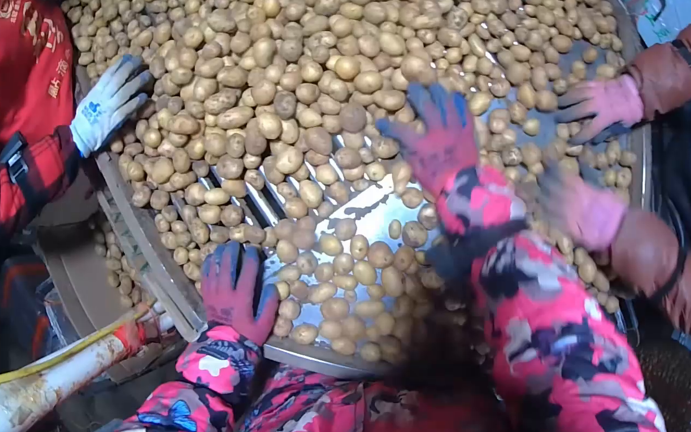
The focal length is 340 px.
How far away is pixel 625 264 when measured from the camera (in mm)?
337

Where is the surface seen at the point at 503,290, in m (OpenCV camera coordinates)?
(0.151, 0.075, 0.293)

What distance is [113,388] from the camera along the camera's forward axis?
0.60 metres

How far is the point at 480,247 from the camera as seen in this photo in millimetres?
341

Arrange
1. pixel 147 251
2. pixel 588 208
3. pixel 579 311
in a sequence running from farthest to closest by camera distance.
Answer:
pixel 147 251 → pixel 588 208 → pixel 579 311

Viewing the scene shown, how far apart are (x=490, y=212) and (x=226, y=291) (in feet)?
1.14

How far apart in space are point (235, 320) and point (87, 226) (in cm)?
59.7

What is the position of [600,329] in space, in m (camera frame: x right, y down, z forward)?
(0.213, 0.103, 0.211)

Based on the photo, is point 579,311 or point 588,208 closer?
point 579,311

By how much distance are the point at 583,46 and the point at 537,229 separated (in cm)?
35.8

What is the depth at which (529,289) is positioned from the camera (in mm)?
266

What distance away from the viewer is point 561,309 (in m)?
0.23

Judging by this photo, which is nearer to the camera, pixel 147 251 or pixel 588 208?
pixel 588 208

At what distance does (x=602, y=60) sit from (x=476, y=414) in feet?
2.01

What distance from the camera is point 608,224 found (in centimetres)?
37.6

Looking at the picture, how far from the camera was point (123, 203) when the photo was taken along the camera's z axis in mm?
442

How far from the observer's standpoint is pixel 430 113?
0.40 m

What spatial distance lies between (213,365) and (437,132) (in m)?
0.41

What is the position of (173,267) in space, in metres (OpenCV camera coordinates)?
(-0.269, 0.085, 0.473)

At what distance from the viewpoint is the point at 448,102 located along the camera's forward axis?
1.325 ft

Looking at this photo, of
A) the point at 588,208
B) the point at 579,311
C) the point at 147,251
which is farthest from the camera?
the point at 147,251

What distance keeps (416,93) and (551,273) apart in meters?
0.27
